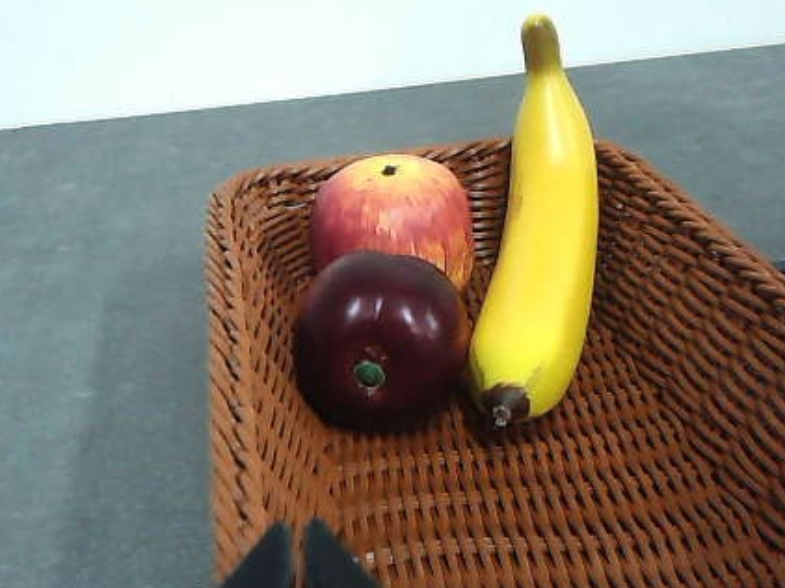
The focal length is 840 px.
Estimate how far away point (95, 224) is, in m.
0.52
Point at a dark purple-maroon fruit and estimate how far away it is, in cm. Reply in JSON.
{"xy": [382, 337], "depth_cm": 29.0}
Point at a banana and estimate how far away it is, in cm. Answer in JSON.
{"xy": [531, 328], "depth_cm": 29.6}
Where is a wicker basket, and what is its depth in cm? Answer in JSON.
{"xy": [666, 538], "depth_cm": 26.6}
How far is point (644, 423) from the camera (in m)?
0.31
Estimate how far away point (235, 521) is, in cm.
21.1
